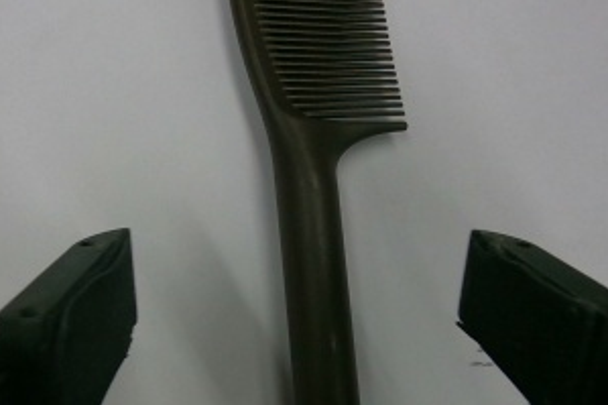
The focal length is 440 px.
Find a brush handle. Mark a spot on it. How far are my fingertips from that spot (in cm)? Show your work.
Where the fingertips would meet: at (296, 253), depth ~ 11.2 cm
Brush handle: at (306, 171), depth ~ 12.8 cm
Ahead = object depth - fingertip depth = 12.8 - 11.2 = 1.6 cm
Right of the fingertips ~ 0.4 cm
Down from the fingertips ~ -2.2 cm
Straight-line distance = sqrt(ahead**2 + right**2 + down**2) = sqrt(1.6**2 + 0.4**2 + (-2.2)**2) = 2.7 cm
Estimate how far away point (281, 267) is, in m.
0.14
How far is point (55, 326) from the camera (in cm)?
6.2
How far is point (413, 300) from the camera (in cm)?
14.4
